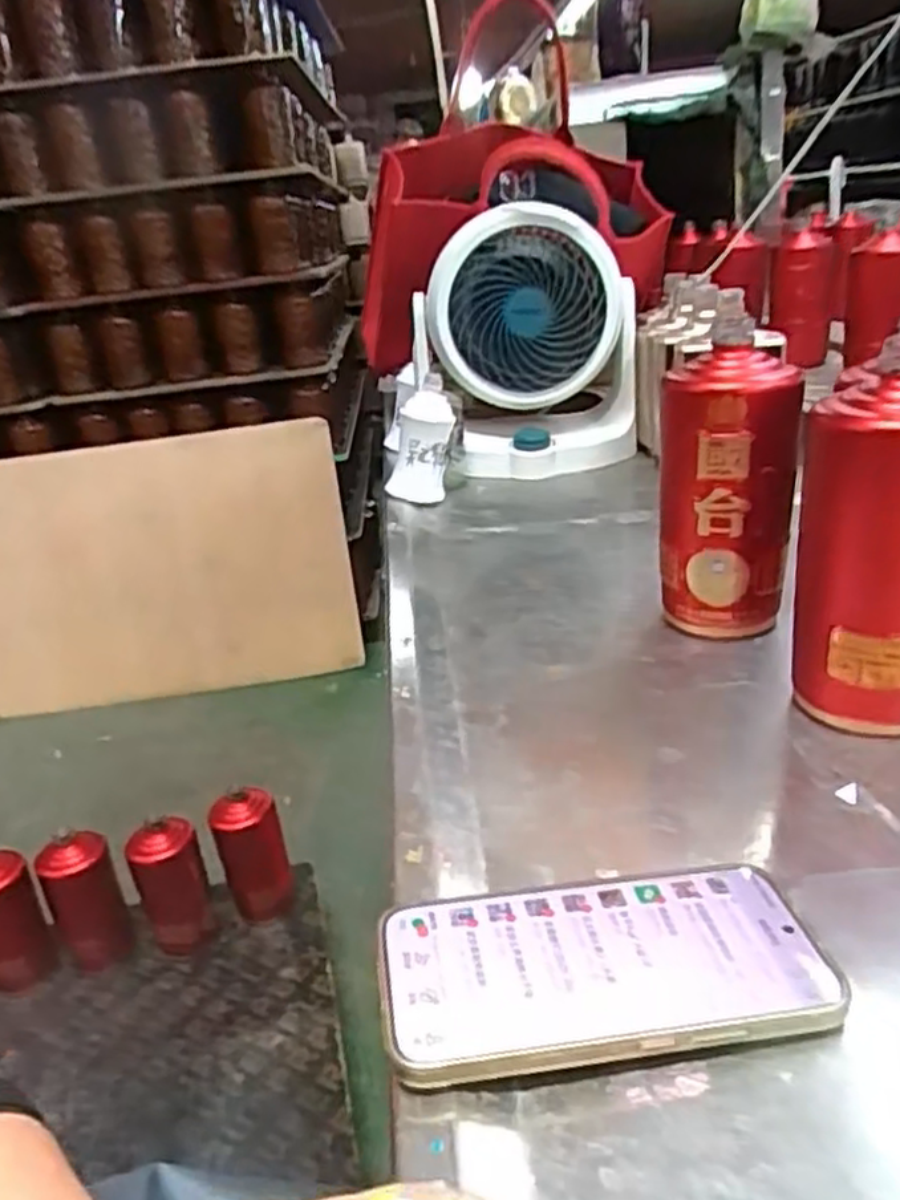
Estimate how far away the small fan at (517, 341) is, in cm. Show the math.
Endpoints: (530, 203), (530, 480)
Physical size: about 29.4 cm
Size in the image = 480 - 203 = 277 px
Focal length: about 880 px
Distance = focal length * physical size / size in the image = 880 * 29.4 / 277 = 93.4 cm
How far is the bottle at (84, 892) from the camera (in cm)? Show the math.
Endpoints: (64, 834), (108, 966)
Physical size: about 17.1 cm
Size in the image = sqrt((108 - 64)^2 + (966 - 834)^2) = 139 px
Distance = focal length * physical size / size in the image = 880 * 17.1 / 139 = 108.3 cm
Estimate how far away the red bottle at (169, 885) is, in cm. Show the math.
Endpoints: (155, 819), (189, 954)
Physical size: about 17.0 cm
Size in the image = sqrt((189 - 155)^2 + (954 - 819)^2) = 139 px
Distance = focal length * physical size / size in the image = 880 * 17.0 / 139 = 107.6 cm
